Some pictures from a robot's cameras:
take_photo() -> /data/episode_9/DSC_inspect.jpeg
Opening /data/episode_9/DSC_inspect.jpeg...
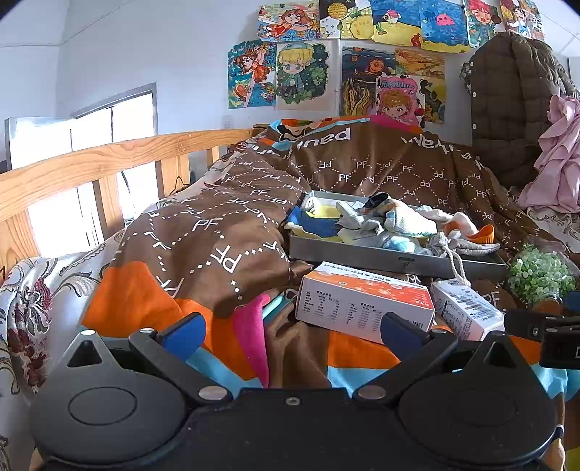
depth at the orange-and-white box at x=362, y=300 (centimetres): 23.3
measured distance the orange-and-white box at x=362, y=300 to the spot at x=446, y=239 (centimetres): 23.2
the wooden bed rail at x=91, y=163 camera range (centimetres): 32.2
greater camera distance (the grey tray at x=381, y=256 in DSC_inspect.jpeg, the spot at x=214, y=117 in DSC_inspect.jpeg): spot at x=214, y=117 in DSC_inspect.jpeg
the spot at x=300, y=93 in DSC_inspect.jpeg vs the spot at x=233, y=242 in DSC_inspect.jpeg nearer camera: spot at x=233, y=242 in DSC_inspect.jpeg
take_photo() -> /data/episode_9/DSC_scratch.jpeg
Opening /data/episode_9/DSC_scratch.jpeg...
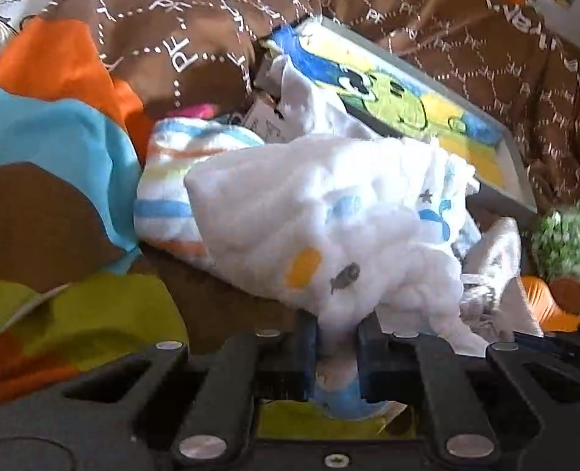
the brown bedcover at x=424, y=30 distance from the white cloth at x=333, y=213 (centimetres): 72.8
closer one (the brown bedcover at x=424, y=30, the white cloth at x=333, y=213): white cloth
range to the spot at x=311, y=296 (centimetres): 13.1
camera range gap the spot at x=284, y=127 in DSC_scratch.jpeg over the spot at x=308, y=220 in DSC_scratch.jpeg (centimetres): 19.7
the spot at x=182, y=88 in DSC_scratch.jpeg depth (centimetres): 36.3
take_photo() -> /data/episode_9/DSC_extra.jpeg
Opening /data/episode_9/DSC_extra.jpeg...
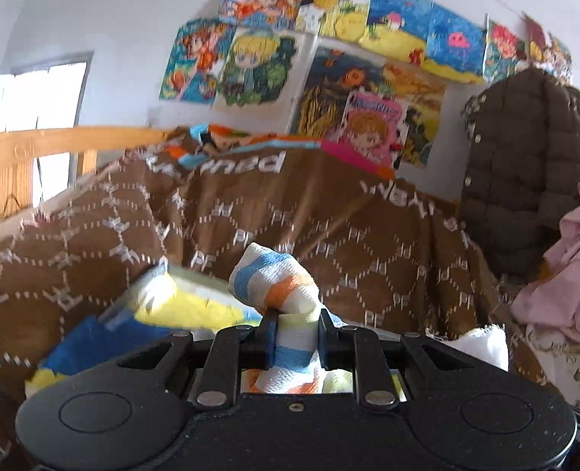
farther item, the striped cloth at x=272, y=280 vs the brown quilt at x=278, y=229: brown quilt
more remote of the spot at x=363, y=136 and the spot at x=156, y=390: spot at x=363, y=136
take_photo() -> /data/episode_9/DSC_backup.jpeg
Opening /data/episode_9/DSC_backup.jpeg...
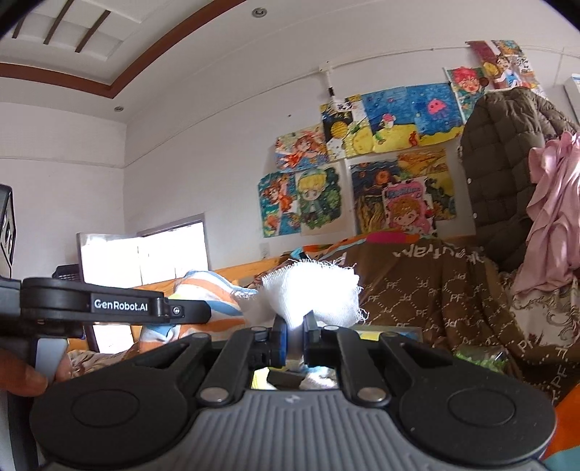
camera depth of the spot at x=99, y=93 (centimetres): 164.8
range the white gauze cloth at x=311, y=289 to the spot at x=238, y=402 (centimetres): 8.6
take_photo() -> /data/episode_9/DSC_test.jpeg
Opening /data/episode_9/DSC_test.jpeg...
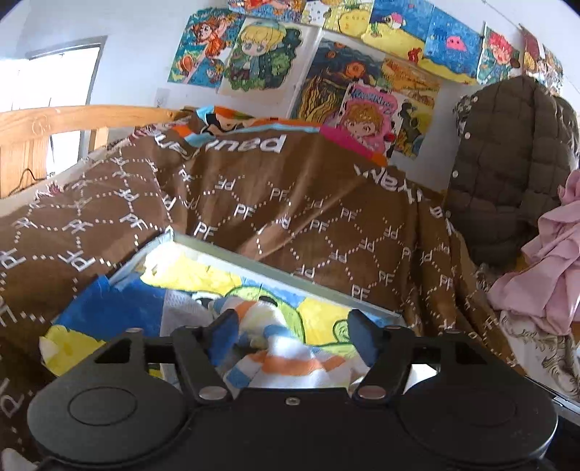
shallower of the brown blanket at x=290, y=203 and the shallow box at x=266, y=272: shallow box
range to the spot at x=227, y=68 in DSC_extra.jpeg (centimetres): 93.0
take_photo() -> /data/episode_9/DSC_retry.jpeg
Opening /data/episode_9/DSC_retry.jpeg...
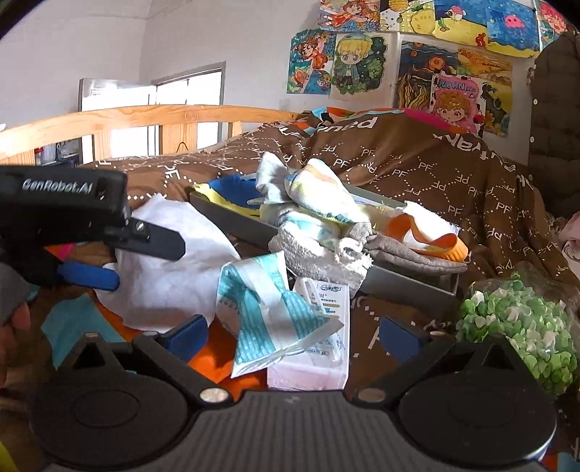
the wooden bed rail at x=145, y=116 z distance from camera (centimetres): 50.2
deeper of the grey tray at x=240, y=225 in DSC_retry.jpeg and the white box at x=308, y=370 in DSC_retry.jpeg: grey tray
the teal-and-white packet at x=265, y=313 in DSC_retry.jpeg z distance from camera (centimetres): 15.1
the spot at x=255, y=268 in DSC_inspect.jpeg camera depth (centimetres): 30.0
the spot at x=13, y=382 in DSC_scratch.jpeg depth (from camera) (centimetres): 17.5
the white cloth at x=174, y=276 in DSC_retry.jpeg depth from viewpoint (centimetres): 16.2
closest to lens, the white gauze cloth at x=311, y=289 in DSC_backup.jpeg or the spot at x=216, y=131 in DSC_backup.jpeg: white gauze cloth at x=311, y=289 in DSC_backup.jpeg
